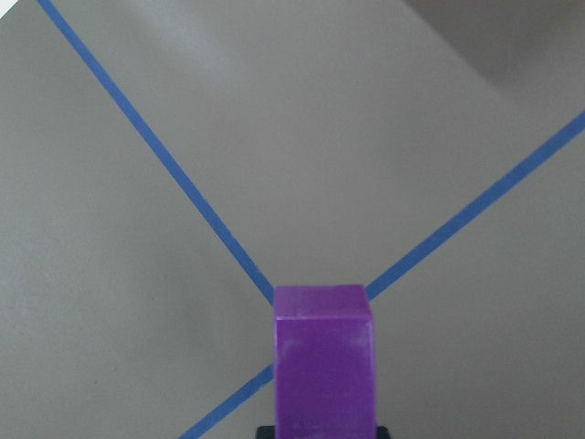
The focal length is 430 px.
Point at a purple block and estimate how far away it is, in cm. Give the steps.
Location: (324, 324)
Opposite edges: (275, 363), (374, 361)
Span in pixels = √((374 − 275)² + (363 − 361)²) = 99 px
Physical span ≈ 2.8 cm
Distance = focal length × physical span ÷ span in pixels = 430 × 2.8 ÷ 99 = 12.2 cm
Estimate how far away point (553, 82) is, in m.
0.30
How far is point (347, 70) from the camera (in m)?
0.33
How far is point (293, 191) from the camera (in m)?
0.33
